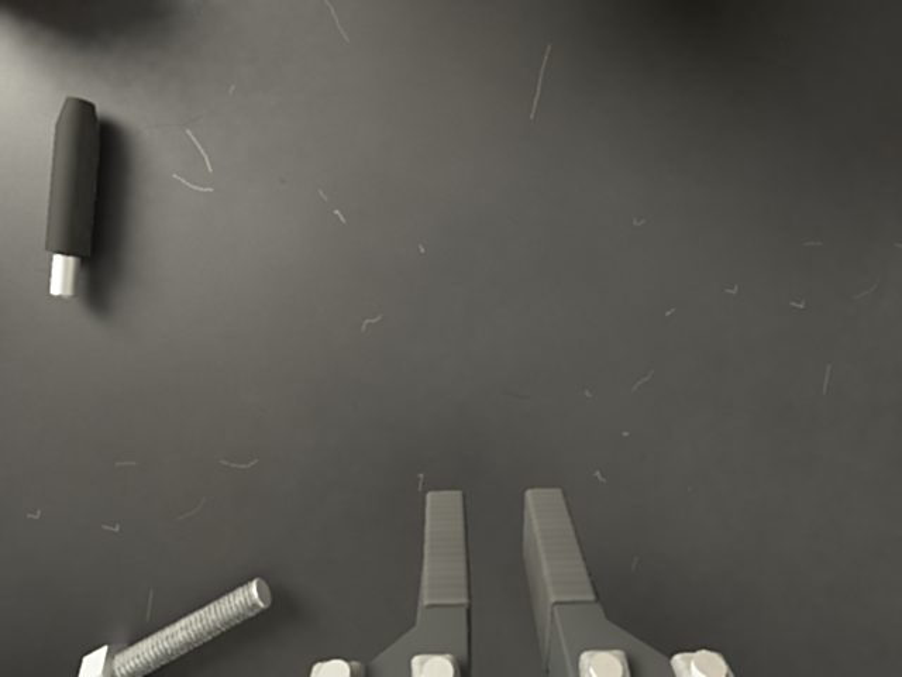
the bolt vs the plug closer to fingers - The bolt
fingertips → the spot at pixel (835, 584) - 112 mm
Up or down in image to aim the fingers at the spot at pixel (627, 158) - Up
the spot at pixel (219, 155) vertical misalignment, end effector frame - 75 mm up
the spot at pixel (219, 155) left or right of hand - Left
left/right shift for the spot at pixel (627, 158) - 39 mm right
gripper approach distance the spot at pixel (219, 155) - 53 mm
